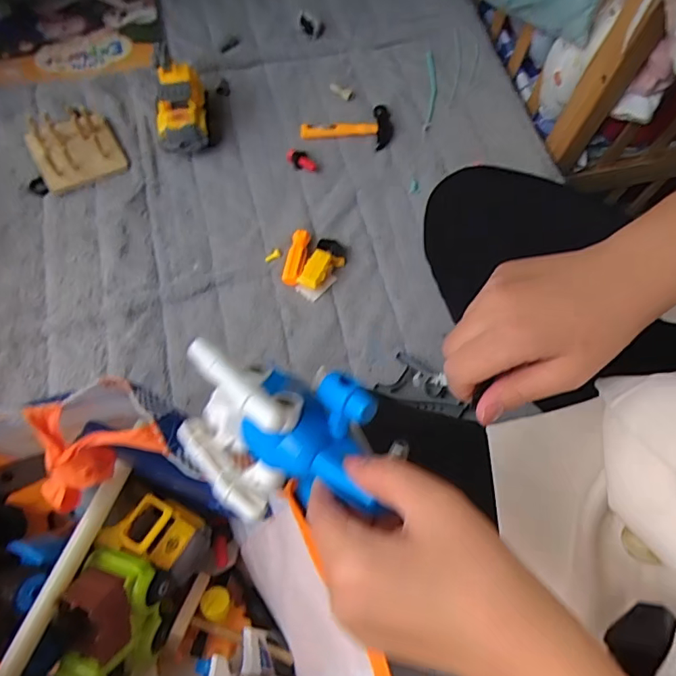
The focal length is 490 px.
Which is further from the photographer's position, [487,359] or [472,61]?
[472,61]

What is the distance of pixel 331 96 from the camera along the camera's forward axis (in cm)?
78.5

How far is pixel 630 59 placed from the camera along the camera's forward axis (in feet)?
2.04

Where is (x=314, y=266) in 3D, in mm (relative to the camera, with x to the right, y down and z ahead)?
(-31, -93, 644)

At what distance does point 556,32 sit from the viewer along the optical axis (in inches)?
26.71

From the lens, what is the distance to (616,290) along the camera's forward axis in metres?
0.27

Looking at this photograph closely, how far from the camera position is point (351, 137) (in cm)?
75.9

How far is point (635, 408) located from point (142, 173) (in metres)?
0.70

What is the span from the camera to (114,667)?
0.40 metres

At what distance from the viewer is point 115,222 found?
69.0 cm

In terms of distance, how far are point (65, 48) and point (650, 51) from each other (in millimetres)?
855

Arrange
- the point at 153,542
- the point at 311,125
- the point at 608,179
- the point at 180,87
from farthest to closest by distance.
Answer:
the point at 608,179 → the point at 311,125 → the point at 180,87 → the point at 153,542

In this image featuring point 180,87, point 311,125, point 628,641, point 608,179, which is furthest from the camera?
point 608,179

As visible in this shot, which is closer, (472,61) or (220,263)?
(220,263)

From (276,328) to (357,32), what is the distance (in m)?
0.55

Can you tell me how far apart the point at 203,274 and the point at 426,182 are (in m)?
0.35

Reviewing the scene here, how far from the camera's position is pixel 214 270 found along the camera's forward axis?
2.197 feet

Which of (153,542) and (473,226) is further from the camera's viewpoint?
(473,226)

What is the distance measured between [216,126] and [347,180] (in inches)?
8.52

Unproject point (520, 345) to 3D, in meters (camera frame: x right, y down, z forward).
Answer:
(0.101, 0.004, 0.272)

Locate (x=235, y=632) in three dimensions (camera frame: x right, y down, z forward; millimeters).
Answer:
(-100, 287, 479)

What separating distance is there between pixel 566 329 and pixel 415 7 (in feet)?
2.63

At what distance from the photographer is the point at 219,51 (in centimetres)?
83.1
